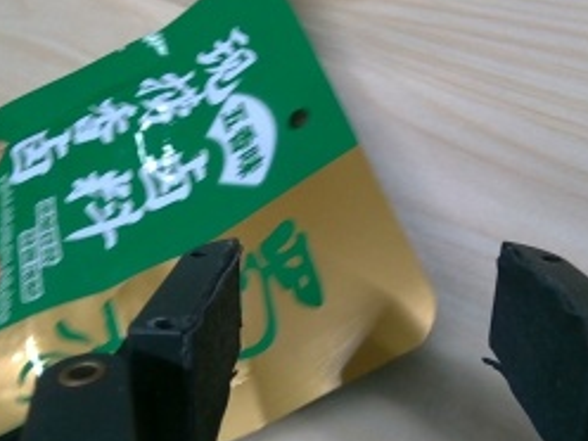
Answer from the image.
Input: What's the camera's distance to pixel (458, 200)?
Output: 14.8cm
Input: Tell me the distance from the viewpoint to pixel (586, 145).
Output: 14.4cm
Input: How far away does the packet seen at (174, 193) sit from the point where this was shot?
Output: 17.1cm
